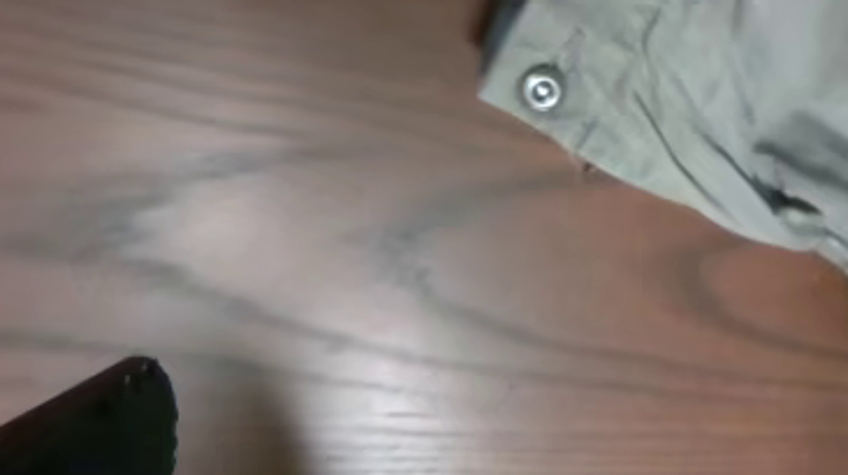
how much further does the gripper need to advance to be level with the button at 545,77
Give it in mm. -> 147 mm
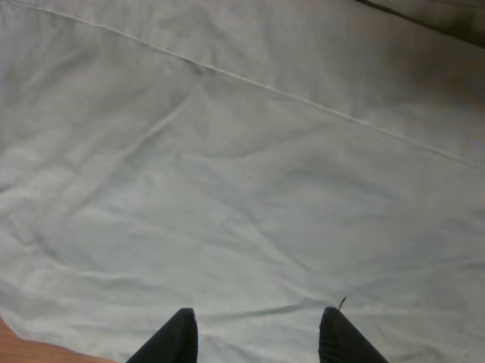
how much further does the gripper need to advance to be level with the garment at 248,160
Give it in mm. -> 139 mm
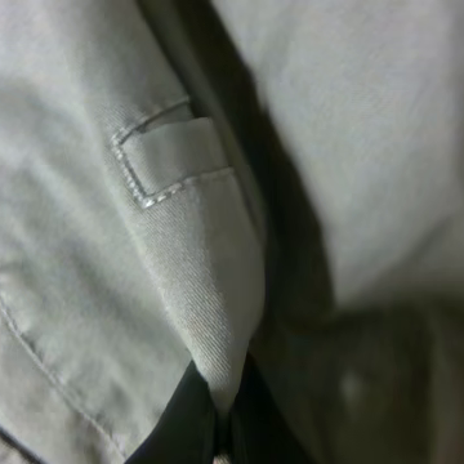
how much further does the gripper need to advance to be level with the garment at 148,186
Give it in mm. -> 26 mm
